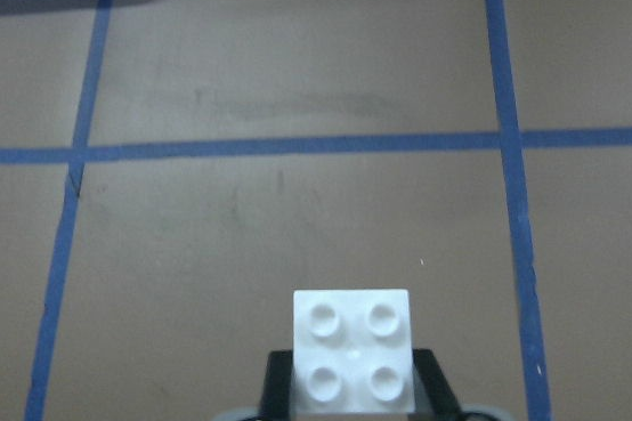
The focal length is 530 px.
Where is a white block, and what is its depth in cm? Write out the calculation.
Position in the image: (353, 349)
Edge pixels: (352, 289), (354, 412)
Size in the image = sqrt((354 - 352)^2 + (412 - 289)^2) = 123 px
Physical size ≈ 3.1 cm
Distance from the camera = focal length * physical size / size in the image = 530 * 3.1 / 123 = 13.4 cm
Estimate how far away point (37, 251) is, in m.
0.289
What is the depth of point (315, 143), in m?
0.286
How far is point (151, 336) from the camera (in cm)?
26.5
